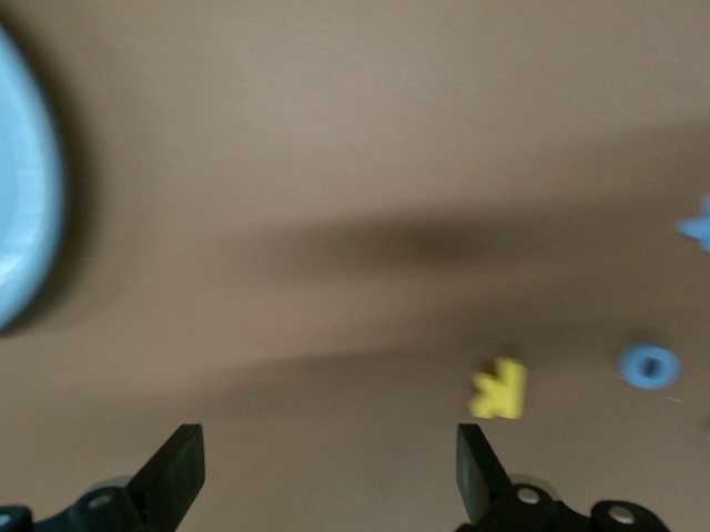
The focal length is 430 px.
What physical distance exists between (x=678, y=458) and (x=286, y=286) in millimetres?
239

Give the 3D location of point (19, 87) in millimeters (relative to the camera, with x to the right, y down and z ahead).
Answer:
(-146, -79, 183)

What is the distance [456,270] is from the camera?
0.220 metres

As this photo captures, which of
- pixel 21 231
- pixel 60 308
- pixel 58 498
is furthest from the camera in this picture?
pixel 58 498

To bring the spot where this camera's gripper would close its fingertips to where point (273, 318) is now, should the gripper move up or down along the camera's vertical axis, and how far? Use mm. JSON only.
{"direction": "up", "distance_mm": 37}

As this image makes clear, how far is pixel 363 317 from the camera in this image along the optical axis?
0.746 ft

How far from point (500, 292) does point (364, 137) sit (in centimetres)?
10.4

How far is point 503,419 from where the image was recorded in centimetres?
23.9

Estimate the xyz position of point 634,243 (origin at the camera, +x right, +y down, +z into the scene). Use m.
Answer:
(0.137, -0.014, 0.213)

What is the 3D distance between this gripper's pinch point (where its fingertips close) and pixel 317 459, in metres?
0.098

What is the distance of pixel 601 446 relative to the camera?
24.1cm

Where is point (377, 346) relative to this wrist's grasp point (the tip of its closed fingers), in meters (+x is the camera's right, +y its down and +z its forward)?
(0.021, -0.022, 0.067)

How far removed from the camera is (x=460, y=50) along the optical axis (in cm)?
19.4

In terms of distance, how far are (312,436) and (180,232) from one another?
0.134m

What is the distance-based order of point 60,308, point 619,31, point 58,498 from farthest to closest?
1. point 58,498
2. point 60,308
3. point 619,31

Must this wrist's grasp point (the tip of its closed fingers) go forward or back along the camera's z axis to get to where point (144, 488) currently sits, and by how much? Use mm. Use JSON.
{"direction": "back", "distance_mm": 51}

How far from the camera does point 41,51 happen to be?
0.199 m

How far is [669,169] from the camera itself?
203mm

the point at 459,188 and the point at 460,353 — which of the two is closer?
the point at 459,188

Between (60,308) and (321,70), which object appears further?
(60,308)

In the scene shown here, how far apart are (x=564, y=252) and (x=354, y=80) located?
0.133 metres

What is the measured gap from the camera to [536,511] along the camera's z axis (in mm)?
98

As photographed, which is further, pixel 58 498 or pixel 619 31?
pixel 58 498

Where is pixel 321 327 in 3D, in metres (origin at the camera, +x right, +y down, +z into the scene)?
(-0.020, 0.030, 0.230)

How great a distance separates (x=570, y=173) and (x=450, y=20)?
0.090 m

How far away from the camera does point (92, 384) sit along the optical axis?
24.2 centimetres

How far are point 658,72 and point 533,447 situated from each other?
0.200 m
